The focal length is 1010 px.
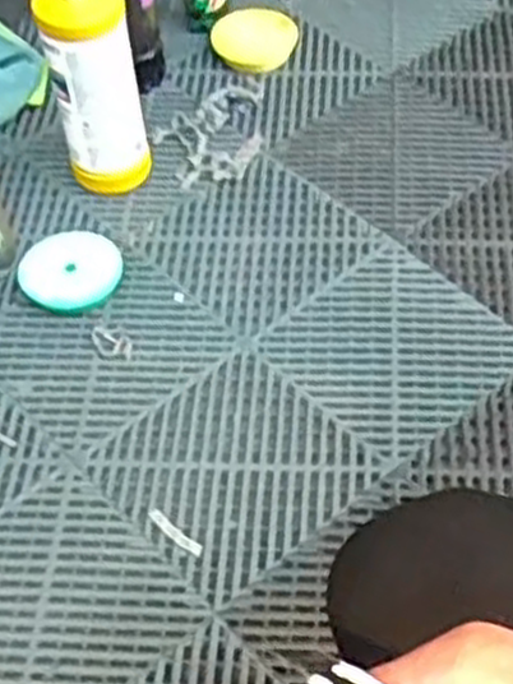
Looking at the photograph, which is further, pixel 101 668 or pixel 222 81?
pixel 222 81

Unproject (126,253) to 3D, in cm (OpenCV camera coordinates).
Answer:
(-12.8, -8.6, 102.9)

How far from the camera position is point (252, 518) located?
32.66 inches

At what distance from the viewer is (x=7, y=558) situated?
81.6cm

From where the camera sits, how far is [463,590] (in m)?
0.420

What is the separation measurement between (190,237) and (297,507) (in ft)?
1.106

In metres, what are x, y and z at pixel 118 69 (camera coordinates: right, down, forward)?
(-0.129, -0.253, 0.992)

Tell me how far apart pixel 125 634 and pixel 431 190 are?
22.28 inches

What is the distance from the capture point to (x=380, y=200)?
105.9cm

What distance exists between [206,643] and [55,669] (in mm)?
116

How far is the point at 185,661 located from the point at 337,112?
66.3cm

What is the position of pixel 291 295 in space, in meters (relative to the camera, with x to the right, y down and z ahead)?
(0.034, -0.044, 0.989)

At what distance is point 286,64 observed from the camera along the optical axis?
1192 millimetres

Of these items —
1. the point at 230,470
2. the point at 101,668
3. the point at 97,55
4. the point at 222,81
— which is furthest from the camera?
the point at 222,81

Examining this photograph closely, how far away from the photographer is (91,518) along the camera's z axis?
836mm

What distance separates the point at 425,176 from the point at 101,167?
0.336m

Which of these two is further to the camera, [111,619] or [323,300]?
[323,300]

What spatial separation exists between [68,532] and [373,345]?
327mm

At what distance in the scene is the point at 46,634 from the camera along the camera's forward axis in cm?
76.8

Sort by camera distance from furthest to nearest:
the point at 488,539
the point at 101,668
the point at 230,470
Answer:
the point at 230,470, the point at 101,668, the point at 488,539

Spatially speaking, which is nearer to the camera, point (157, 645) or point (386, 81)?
point (157, 645)

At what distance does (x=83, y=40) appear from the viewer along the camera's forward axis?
3.110 feet

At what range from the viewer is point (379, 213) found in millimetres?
1047
